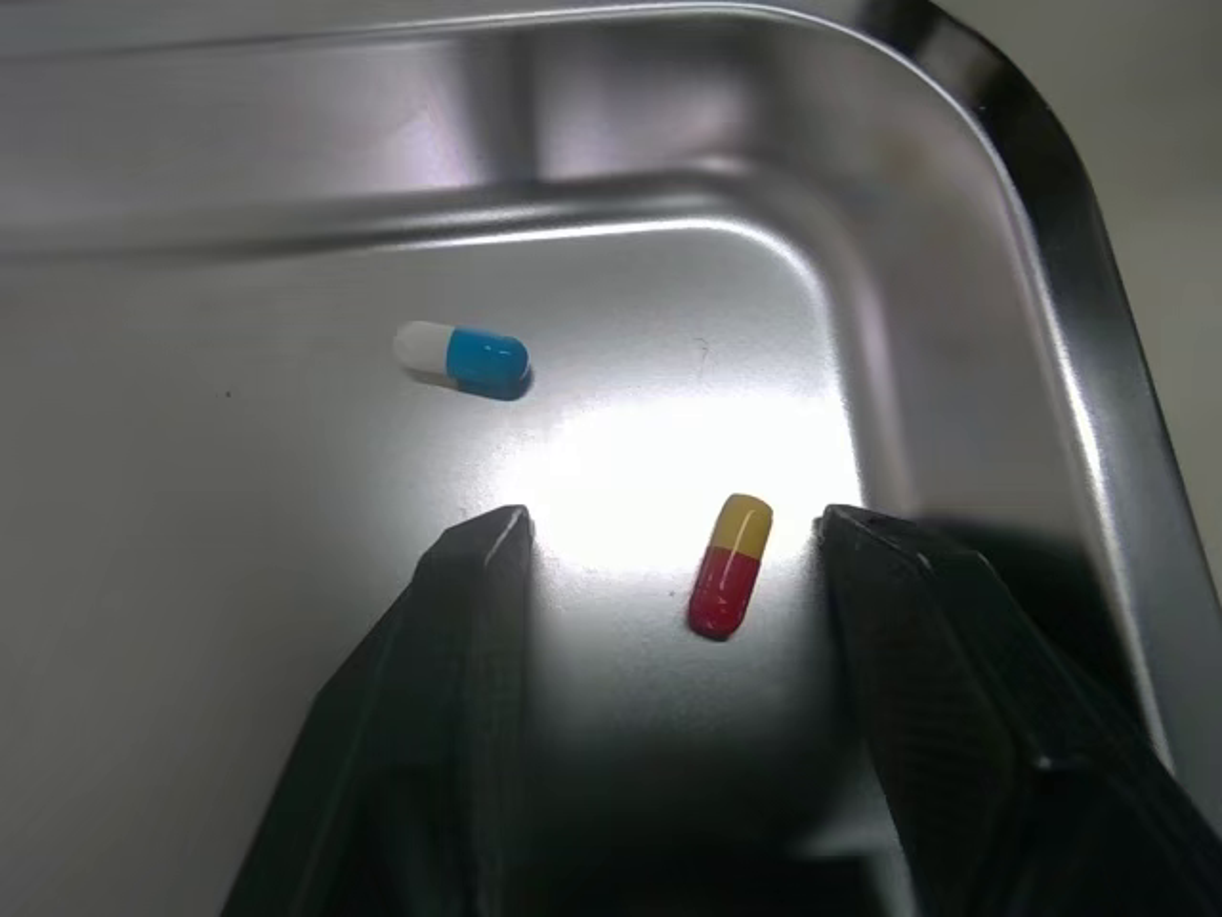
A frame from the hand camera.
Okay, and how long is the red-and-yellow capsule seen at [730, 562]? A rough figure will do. 2cm.
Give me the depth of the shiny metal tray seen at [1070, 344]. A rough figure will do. 9cm.
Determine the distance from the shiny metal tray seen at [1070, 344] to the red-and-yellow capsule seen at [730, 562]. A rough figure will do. 5cm.
